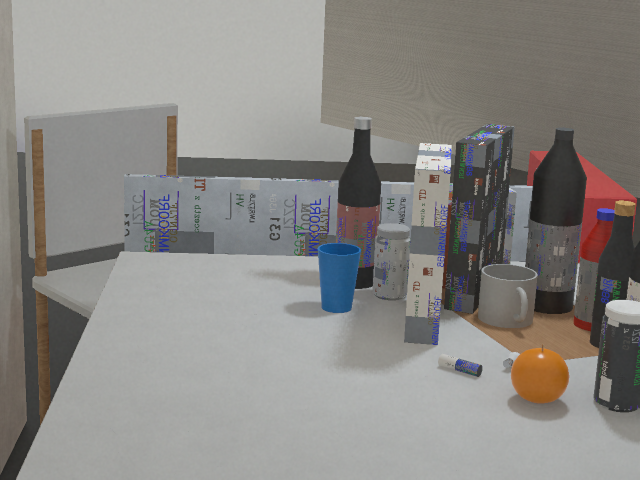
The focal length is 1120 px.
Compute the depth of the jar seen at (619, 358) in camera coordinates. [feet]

Approx. 4.9 ft.

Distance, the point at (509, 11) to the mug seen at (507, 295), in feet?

Approx. 15.3 ft.

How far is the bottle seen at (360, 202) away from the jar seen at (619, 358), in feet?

Approx. 2.0 ft.

